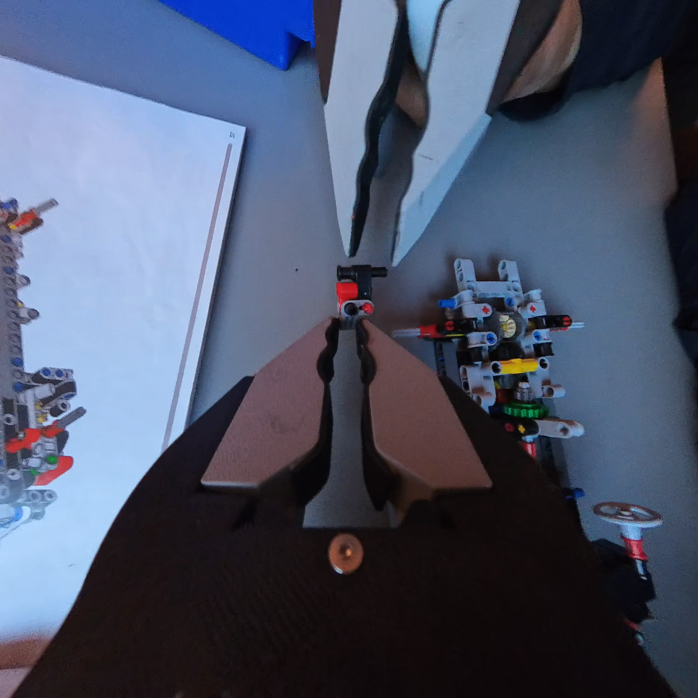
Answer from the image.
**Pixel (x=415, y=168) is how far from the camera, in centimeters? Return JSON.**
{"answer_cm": 12.0}

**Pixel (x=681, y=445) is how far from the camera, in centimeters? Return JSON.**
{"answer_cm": 21.6}

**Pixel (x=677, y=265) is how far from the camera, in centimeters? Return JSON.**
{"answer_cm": 24.0}

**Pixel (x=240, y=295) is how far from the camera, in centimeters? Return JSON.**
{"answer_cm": 15.8}

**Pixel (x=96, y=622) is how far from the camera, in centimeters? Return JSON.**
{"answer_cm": 4.5}

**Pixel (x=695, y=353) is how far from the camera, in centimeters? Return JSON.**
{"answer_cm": 22.4}

